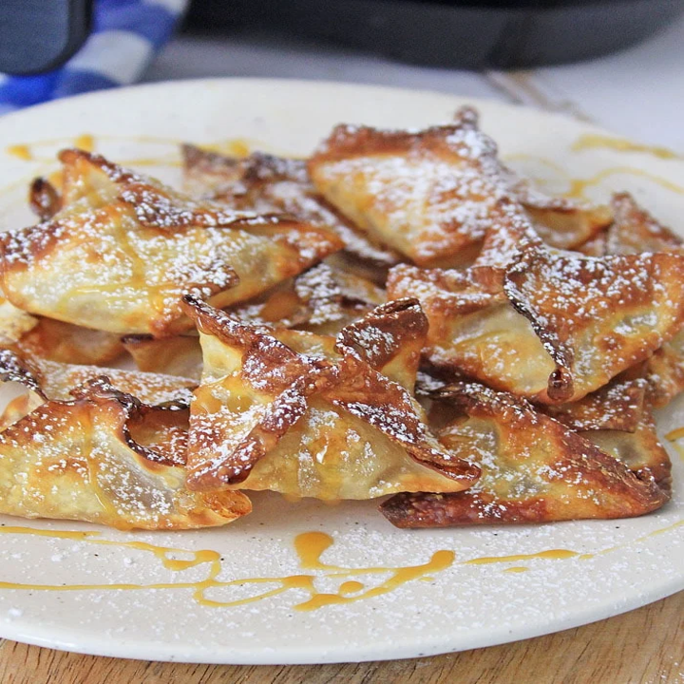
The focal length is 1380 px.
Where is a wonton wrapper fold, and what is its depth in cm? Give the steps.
Pixel: (315, 409)
Edge pixels: (196, 392), (475, 469)
Span in pixels = √((475 − 196)² + (469 − 392)²) = 289 px
Physical span ≈ 6.5 cm
Distance from the camera = focal length × physical span ÷ span in pixels = 1380 × 6.5 ÷ 289 = 31.0 cm
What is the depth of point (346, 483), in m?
0.310
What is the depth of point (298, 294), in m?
0.362
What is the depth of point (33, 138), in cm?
44.9
